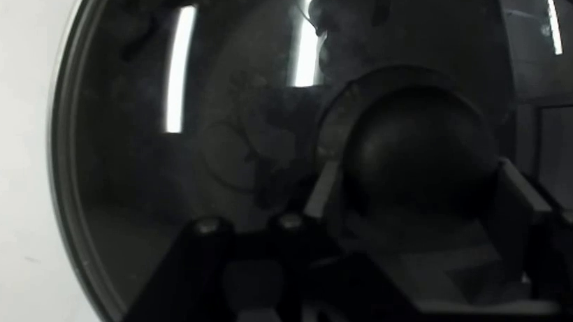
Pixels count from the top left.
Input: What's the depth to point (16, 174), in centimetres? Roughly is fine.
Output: The depth is 32 centimetres.
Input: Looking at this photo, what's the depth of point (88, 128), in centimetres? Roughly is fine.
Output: About 21 centimetres.
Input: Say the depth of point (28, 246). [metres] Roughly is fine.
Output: Its depth is about 0.32 metres.
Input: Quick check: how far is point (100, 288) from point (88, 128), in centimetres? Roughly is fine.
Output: roughly 6 centimetres
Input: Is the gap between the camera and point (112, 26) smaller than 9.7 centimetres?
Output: no
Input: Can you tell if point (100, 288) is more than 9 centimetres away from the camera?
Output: yes
